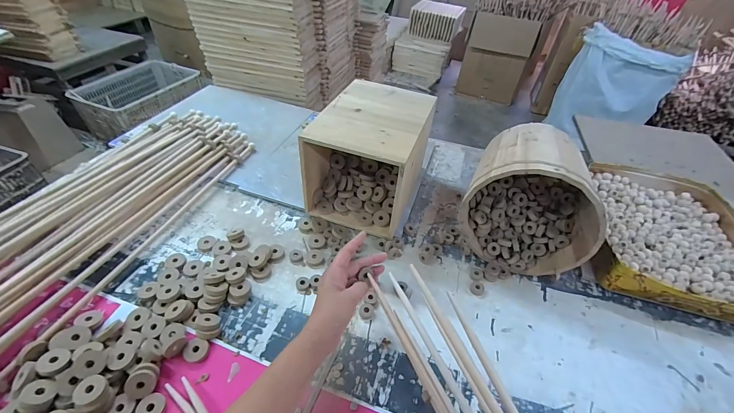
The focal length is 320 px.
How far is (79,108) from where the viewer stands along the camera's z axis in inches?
64.10

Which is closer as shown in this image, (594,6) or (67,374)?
(67,374)

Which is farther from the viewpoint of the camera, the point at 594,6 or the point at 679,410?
the point at 594,6

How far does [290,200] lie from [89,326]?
402mm

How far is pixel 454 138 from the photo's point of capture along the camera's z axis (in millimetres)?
2023

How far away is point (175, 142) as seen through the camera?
76.5cm

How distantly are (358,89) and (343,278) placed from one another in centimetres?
43.7

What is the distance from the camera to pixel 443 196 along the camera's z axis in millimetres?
786

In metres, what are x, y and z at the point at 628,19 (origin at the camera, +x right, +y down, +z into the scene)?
(1.307, -0.936, 1.602)

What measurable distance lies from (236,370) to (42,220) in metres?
0.47

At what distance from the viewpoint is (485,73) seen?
2242 millimetres

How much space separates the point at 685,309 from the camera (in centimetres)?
56.7

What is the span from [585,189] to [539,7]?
197.2cm

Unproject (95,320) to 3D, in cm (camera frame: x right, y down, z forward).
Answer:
(-42.6, 17.9, 50.2)

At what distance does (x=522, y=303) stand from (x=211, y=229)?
62.2cm

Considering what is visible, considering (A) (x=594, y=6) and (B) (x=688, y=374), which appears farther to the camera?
(A) (x=594, y=6)

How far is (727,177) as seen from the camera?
112.1cm

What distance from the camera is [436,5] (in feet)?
7.42

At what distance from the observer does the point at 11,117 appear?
4.682 ft

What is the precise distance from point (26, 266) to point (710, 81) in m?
2.87

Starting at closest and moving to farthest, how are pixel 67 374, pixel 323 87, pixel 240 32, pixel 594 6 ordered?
1. pixel 67 374
2. pixel 240 32
3. pixel 323 87
4. pixel 594 6

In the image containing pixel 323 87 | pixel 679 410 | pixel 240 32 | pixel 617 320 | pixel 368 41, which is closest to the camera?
pixel 679 410

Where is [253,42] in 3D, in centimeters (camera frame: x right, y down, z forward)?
(-36.6, -53.1, 103.3)
